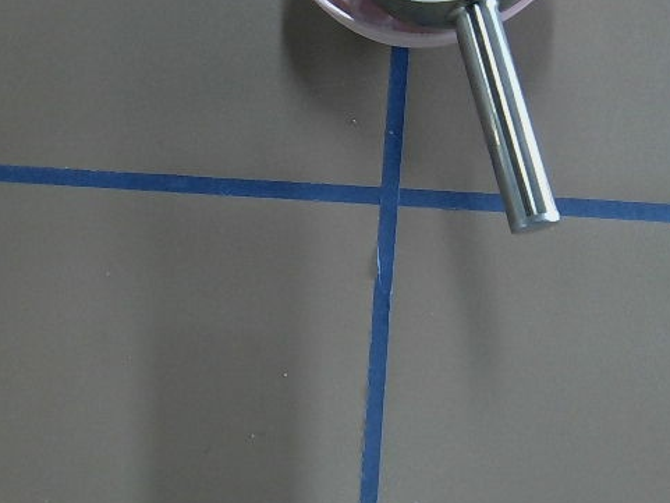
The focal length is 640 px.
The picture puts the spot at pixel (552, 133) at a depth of 14 inches.
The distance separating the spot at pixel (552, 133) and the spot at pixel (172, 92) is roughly 8 inches.
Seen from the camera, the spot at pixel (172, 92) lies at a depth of 15 inches.
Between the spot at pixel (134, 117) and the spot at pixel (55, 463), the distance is 8 inches.
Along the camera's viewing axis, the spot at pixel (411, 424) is 14 inches out.
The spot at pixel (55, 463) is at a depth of 15 inches.
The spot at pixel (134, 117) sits 15 inches from the camera.
